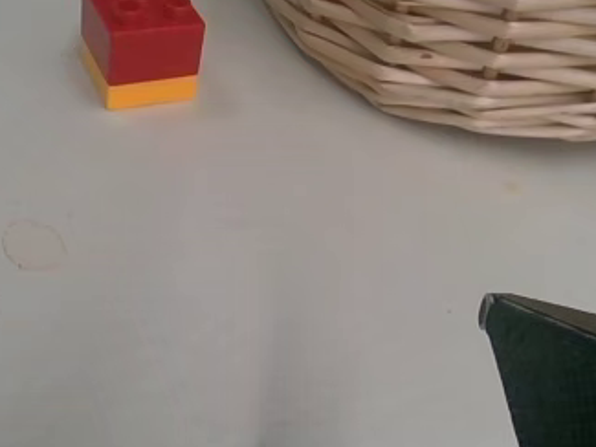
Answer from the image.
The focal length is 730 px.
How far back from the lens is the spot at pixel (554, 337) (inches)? 3.5 inches
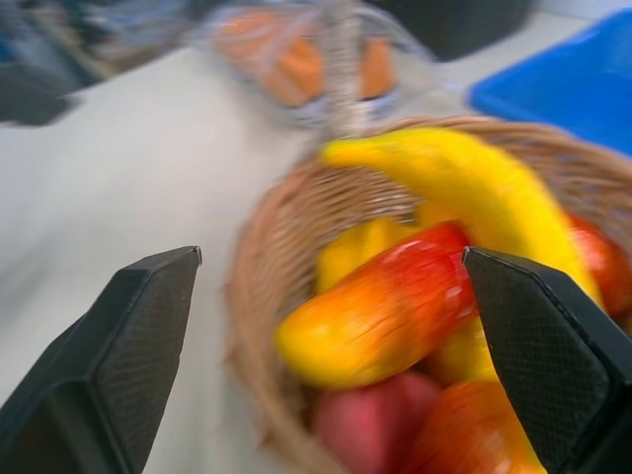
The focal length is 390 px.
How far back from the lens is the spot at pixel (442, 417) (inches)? 4.8 inches
